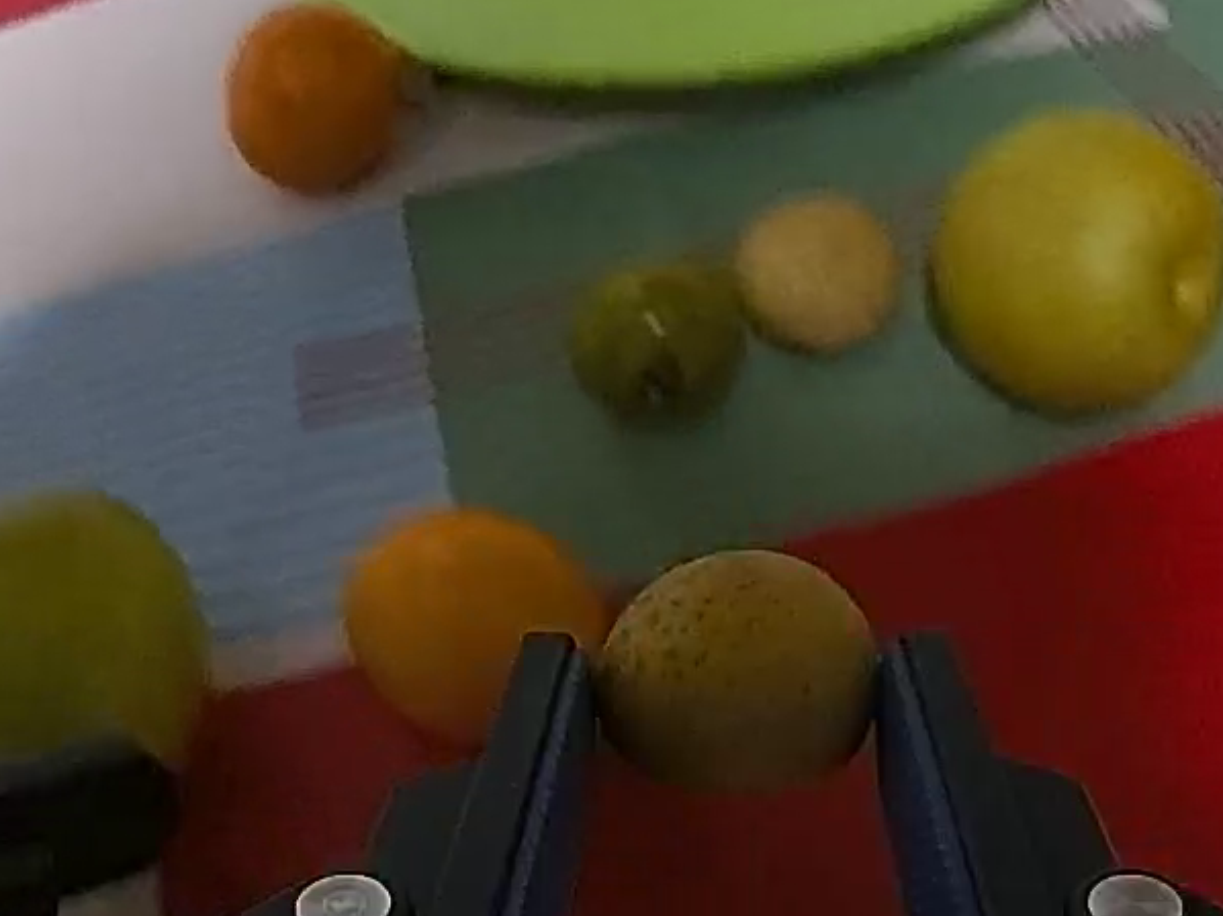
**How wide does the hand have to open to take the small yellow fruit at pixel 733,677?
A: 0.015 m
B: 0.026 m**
B

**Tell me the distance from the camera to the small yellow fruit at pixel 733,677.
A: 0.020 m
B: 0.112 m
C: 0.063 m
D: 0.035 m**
B

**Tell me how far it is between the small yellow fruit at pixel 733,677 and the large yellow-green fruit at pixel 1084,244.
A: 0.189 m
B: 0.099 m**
B

